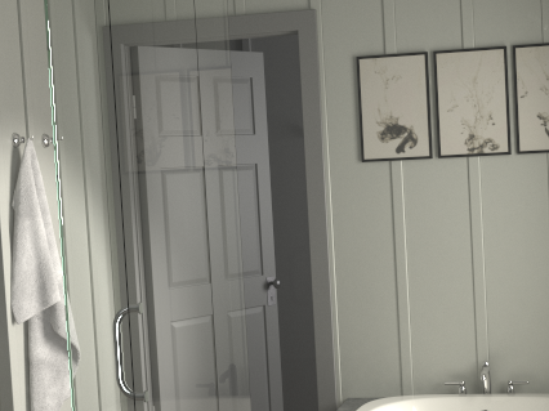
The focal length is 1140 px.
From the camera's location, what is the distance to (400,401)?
6.90ft

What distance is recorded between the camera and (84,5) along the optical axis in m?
2.23

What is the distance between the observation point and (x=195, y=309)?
2.20m

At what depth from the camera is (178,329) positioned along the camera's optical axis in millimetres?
2208

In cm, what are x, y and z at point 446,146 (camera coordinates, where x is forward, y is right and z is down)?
(206, 31, -11)

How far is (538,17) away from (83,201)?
933 millimetres

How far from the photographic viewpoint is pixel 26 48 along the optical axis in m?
4.61

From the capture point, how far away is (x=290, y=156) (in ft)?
7.00

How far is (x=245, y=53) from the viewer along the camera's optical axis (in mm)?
2147

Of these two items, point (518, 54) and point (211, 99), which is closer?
point (518, 54)

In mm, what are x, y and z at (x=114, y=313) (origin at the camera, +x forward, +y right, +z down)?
(2241, -312, 212)

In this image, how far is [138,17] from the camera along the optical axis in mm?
2198

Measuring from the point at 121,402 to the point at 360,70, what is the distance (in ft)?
2.62

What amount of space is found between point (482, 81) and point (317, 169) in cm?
34

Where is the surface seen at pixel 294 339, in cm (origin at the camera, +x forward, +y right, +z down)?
(215, 4, 25)

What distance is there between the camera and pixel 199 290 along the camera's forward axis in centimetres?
219

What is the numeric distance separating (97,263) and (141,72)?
1.25 ft

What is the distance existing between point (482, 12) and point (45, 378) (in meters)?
2.96

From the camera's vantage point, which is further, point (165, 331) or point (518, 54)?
point (165, 331)

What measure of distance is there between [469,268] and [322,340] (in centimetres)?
31

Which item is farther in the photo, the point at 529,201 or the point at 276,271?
the point at 276,271
